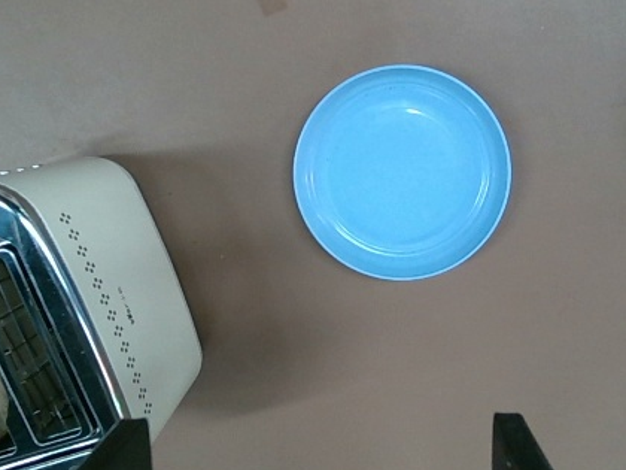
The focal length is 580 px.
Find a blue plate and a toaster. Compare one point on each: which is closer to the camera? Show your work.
Blue plate: pixel (403, 157), depth ≈ 54.1 cm
Toaster: pixel (48, 255), depth ≈ 38.9 cm
Compare the depths: 38.9 < 54.1
Closer: toaster
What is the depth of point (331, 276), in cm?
57.3
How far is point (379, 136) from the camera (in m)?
0.537
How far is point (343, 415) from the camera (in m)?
0.601
